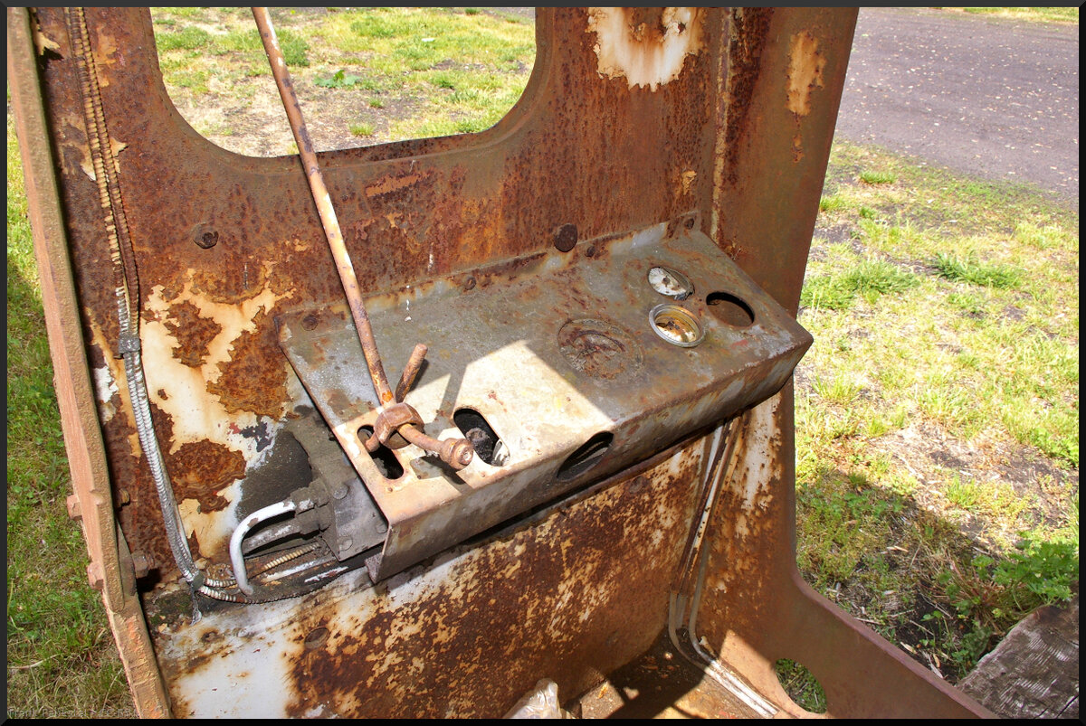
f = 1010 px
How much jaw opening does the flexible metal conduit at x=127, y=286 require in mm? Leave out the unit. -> 18
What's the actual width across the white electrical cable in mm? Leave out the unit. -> 13
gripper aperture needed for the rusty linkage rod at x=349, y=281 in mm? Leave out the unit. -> 15
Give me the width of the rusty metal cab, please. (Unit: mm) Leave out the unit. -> 902
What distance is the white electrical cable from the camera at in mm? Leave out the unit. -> 1129
